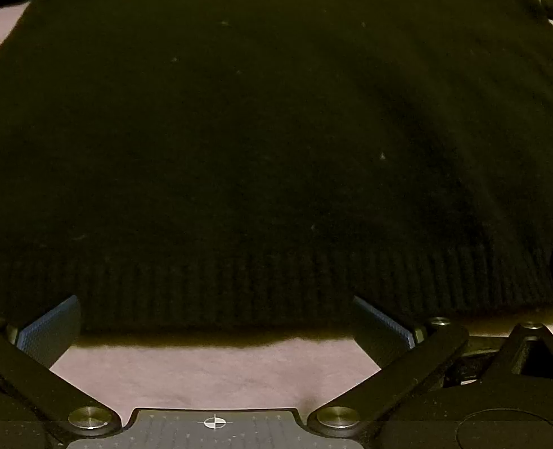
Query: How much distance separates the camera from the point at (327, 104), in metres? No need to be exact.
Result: Estimated at 0.26 m.
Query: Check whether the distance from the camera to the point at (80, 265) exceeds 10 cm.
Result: Yep.
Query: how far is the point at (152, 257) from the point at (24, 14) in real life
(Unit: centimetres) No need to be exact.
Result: Roughly 27 cm.
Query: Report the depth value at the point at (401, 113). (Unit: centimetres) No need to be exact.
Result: Around 26 cm.
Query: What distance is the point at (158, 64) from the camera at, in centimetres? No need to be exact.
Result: The point at (158, 64) sits about 27 cm away.
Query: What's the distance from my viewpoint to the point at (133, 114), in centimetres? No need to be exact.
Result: I'd say 24 cm.
